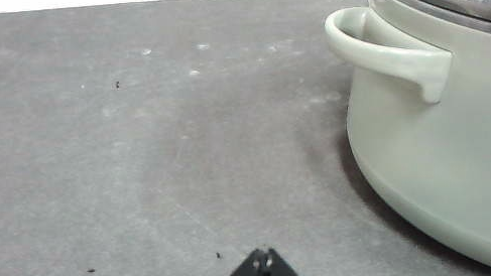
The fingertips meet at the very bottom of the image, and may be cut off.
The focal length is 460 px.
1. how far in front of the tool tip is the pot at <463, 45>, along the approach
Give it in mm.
84 mm more.
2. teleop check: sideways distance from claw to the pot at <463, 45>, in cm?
That's 8.3 cm right.
